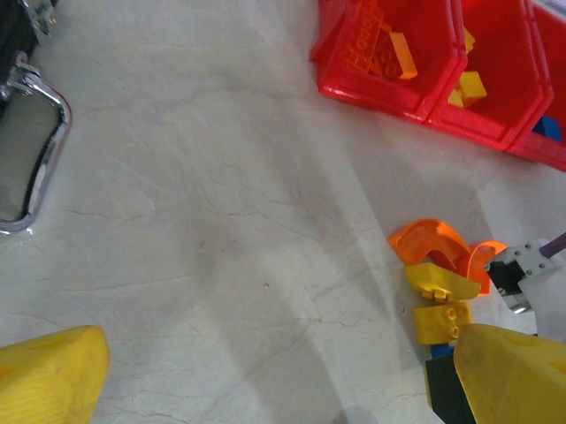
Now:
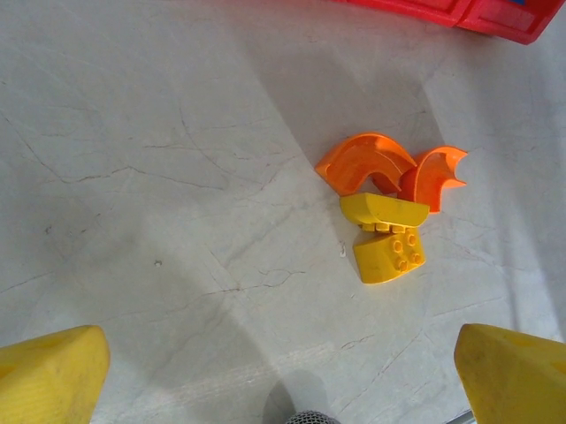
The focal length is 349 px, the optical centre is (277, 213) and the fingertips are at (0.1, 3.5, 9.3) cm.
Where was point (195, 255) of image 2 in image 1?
[292, 286]
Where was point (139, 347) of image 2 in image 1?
[242, 348]
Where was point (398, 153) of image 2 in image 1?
[455, 239]
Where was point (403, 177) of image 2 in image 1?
[458, 260]
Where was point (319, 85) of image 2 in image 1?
[395, 179]
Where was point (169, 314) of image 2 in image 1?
[268, 327]
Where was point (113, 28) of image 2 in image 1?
[265, 122]
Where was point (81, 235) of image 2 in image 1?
[221, 252]
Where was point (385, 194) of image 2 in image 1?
[443, 268]
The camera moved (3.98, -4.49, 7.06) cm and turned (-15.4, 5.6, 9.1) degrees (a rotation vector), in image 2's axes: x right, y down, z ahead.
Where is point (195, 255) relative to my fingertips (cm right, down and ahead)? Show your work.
In image 1: (292, 286)
Lens distortion: small
With the camera's turn undone = (292, 286) rotated by (15.4, -5.6, -9.1) degrees = (262, 191)
Disparity in x = 262 − 195 = 67 px
Pixels from centre = 262 − 277 = -15 px
Depth = (focal length × move right − pixels from centre × move ahead) / disparity = (349 × 3.98 − (-15) × 7.06) / 67 = (1389.02 − (-105.9)) / 67 = 1494.92 / 67 = 22.3 cm
Right of the camera = (x − centre x) × depth / focal length = (195 − 277) × 22.3 / 349 = -5.2 cm
Down from the camera = (y − centre y) × depth / focal length = (255 − 213) × 22.3 / 349 = 2.7 cm
Offset = (right, down, depth) − fingertips = (-5.2, 2.7, 22.3) − (0.1, 3.5, 9.3) = (-5.3, -0.8, 13.0) cm
Between the fingers? no
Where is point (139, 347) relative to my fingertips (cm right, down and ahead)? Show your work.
In image 1: (242, 348)
Lens distortion: small
With the camera's turn undone = (242, 348) rotated by (15.4, -5.6, -9.1) degrees = (224, 256)
Disparity in y = 256 − 347 = -91 px
Pixels from centre = 256 − 213 = 43 px
Depth = (focal length × move down − pixels from centre × move ahead) / disparity = (349 × (-4.49) − 43 × 7.06) / (-91) = (-1567.01 − 303.58) / (-91) = -1870.59 / (-91) = 20.6 cm
Right of the camera ≈ -8.2 cm
Down from the camera ≈ 8.0 cm
Offset = (right, down, depth) − fingertips = (-8.2, 8.0, 20.6) − (0.1, 3.5, 9.3) = (-8.3, 4.5, 11.3) cm
Between the fingers? no
